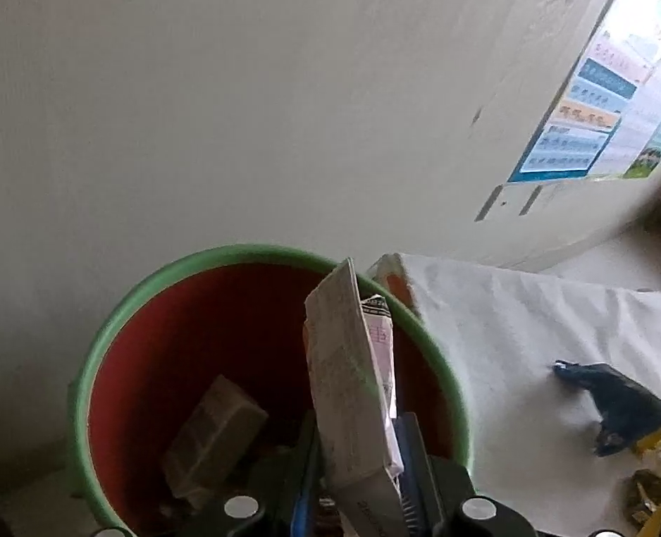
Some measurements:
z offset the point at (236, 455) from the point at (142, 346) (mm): 61
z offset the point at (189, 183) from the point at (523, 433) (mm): 95
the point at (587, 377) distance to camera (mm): 319
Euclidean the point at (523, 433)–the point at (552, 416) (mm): 41
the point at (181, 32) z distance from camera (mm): 276
